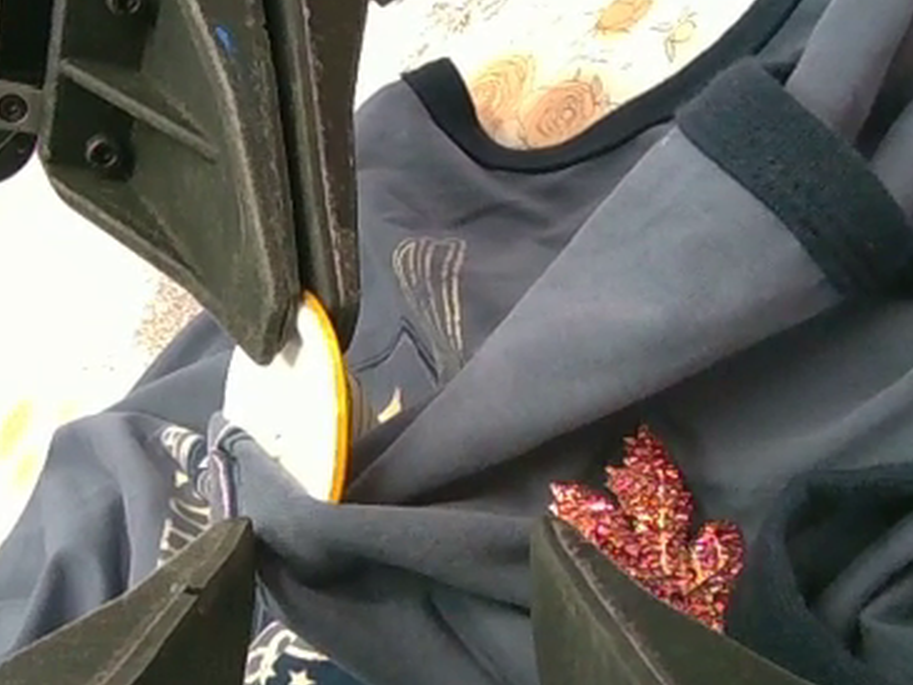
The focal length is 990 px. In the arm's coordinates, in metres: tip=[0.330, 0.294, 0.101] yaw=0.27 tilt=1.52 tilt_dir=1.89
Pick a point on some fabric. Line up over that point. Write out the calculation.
Fabric: at (906, 386)
Spot straight below the gripper: (389, 537)
Gap right in the image ≈ 0.067 m
Gap up in the image ≈ 0.030 m
Image right, in the arm's axes = (cos(yaw), sin(yaw)) = (cos(0.27), sin(0.27)) = (0.964, 0.267)
Image up, in the arm's axes = (-sin(yaw), cos(yaw)) = (-0.267, 0.964)
Move = gap right · image right + gap up · image up = 0.067 · (0.964, 0.267) + 0.030 · (-0.267, 0.964) = (0.057, 0.047) m
Goal = tip + move = (0.330, 0.294) + (0.057, 0.047) = (0.387, 0.341) m
Length of the move = √(0.057² + 0.047²) = 0.074 m
Lined up before moving (within 0.02 m)? 0.074 ≥ 0.02, so no
